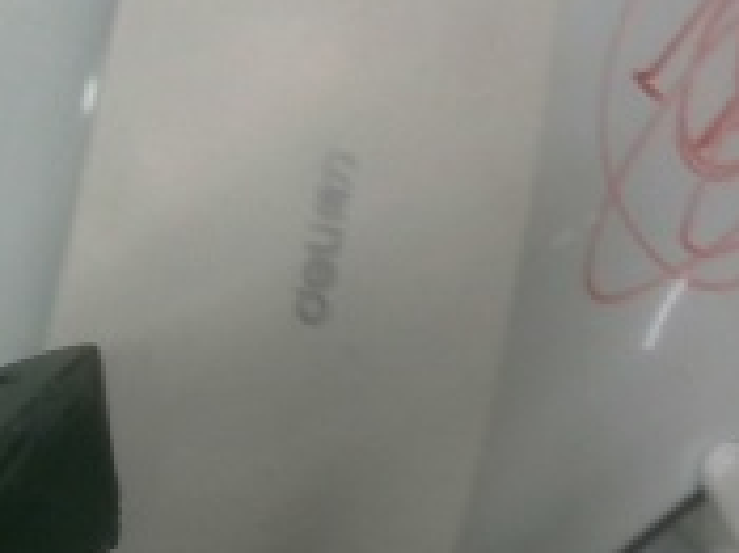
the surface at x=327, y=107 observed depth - 14.0 centimetres.
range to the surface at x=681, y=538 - 20.1 centimetres.
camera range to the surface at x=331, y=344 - 14.0 centimetres.
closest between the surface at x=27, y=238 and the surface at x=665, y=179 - The surface at x=27, y=238.
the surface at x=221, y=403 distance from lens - 13.4 centimetres.
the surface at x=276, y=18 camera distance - 13.9 centimetres.
